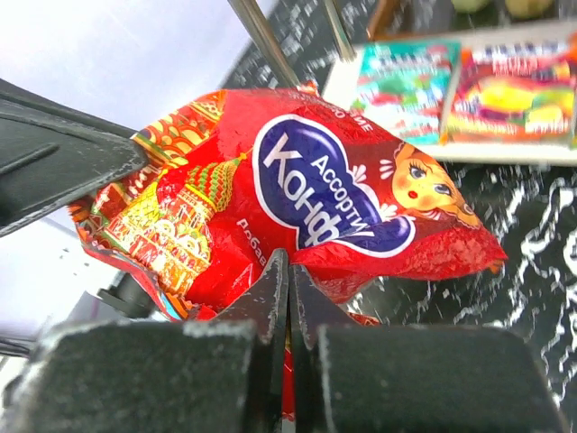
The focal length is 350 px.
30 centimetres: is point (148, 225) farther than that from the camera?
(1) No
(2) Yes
1
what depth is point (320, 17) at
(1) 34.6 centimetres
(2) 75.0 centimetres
2
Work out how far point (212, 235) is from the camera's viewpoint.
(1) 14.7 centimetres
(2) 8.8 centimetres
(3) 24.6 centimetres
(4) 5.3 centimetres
1
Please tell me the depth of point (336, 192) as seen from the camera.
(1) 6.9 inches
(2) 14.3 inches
1
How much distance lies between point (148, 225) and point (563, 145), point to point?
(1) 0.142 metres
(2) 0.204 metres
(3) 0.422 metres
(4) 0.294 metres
3
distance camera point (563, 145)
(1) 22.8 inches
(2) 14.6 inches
2
